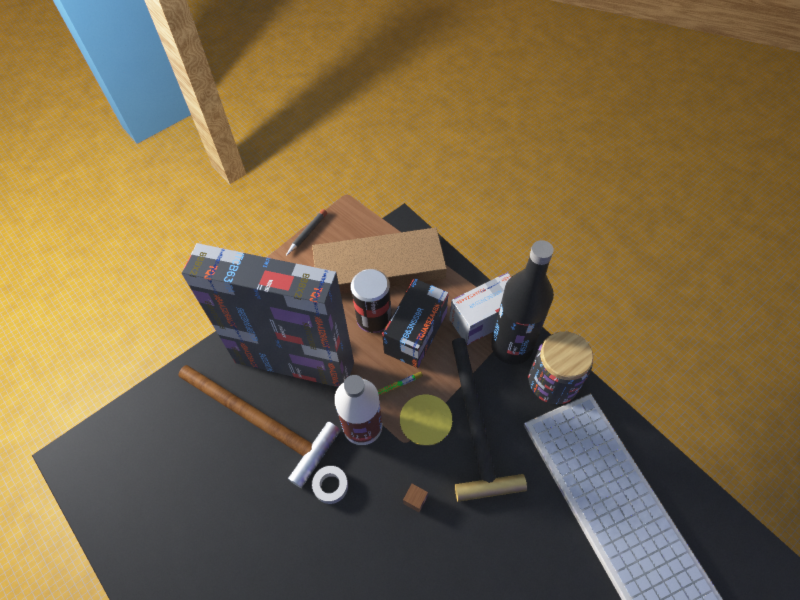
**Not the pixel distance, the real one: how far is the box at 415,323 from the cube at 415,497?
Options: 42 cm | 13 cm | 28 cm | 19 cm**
28 cm

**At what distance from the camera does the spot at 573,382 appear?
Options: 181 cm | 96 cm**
96 cm

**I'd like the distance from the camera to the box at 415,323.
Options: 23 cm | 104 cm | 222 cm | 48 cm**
104 cm

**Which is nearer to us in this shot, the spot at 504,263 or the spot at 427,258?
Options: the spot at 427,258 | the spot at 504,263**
the spot at 427,258

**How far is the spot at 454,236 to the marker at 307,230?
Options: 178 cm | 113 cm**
113 cm

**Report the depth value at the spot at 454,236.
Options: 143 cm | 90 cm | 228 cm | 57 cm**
228 cm

